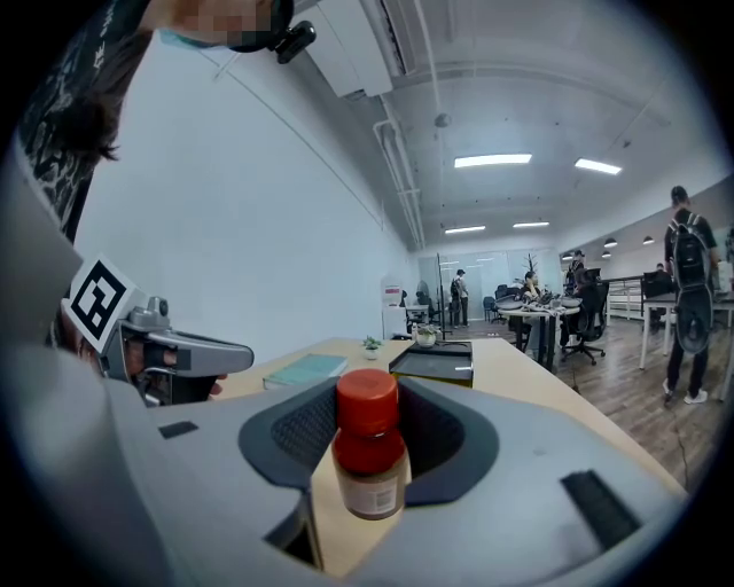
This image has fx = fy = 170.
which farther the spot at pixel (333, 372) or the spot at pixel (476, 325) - the spot at pixel (476, 325)
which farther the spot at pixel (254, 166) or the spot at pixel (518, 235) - the spot at pixel (518, 235)
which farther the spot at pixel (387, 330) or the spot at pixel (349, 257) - the spot at pixel (387, 330)
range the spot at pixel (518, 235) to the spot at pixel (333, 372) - 6.61 meters
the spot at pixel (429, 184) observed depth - 3.69 meters
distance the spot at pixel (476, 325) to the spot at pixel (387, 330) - 3.77 meters
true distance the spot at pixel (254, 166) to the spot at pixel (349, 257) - 1.08 meters
